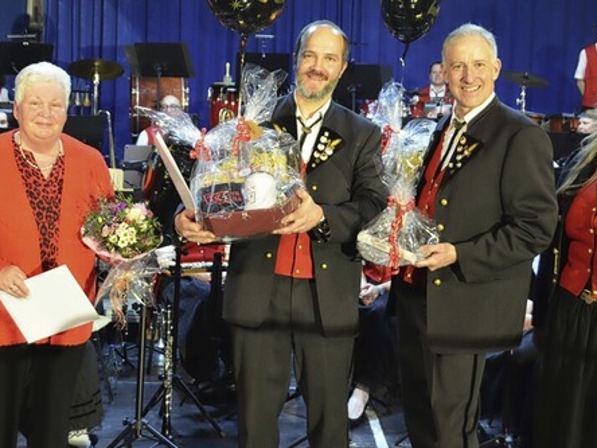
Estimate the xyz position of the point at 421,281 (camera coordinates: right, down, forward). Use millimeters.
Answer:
(479, 225, 3511)

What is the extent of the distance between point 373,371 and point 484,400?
717 mm

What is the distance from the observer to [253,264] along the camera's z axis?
135 inches

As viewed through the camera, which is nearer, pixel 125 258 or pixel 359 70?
pixel 125 258

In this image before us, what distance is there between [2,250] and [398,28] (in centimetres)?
312

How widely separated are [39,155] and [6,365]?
2.59 ft

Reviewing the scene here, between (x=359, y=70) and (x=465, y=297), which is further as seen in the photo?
(x=359, y=70)

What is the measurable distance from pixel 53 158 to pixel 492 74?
5.57ft

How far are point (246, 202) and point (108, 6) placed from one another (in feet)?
40.2

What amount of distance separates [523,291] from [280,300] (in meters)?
0.93

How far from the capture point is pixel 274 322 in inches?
135

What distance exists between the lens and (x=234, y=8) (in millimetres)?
4612

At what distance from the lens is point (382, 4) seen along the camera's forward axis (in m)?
5.62

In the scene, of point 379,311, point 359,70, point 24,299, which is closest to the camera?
point 24,299

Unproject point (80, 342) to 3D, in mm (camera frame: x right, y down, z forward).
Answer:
(-834, 452, 3397)

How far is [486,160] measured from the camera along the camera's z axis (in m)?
3.34

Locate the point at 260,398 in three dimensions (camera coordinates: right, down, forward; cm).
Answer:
(-15, 67, 344)

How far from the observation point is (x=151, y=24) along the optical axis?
14.6 m

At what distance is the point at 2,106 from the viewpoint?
1169 centimetres

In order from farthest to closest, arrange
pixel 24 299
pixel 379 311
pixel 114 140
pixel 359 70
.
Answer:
1. pixel 114 140
2. pixel 359 70
3. pixel 379 311
4. pixel 24 299

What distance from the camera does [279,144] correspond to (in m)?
3.16

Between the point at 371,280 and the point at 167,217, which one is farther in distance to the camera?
the point at 371,280

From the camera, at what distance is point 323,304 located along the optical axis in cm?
336
